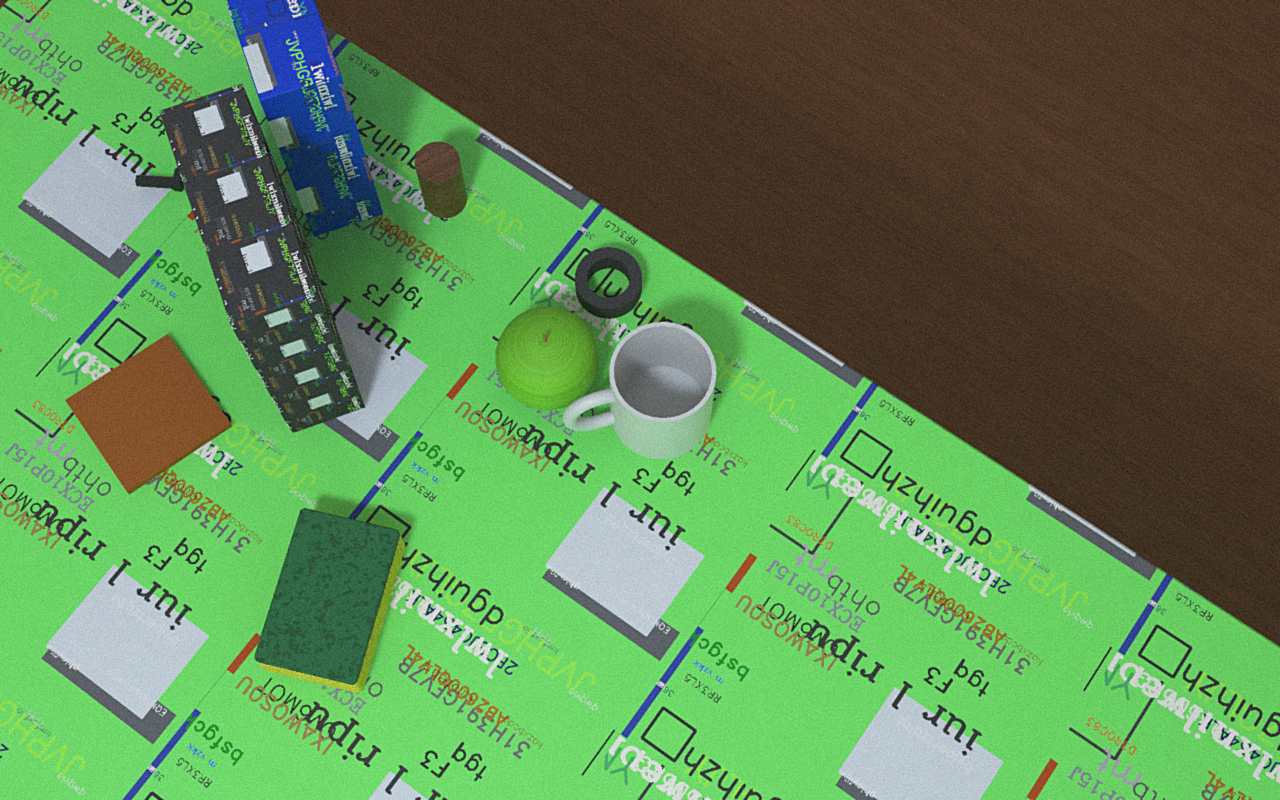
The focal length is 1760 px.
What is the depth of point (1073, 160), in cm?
230.7
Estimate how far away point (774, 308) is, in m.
2.23
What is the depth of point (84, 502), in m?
1.26
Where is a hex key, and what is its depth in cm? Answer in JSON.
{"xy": [161, 181], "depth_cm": 134.2}
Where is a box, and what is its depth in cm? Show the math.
Position in the image: (261, 258)
Opposite edges: (214, 276), (306, 243)
Size in the image = sqrt((306 - 214)^2 + (276 - 243)^2) = 98 px
Real size ≈ 6.1 cm
Depth = focal length * real size / size in the image = 1760 * 6.1 / 98 = 109.6 cm
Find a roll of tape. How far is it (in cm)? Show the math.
Position in the image: (608, 262)
Opposite edges: (608, 247), (608, 318)
Size in the image = 318 - 247 = 71 px
Real size ≈ 5.5 cm
Depth = focal length * real size / size in the image = 1760 * 5.5 / 71 = 136.3 cm
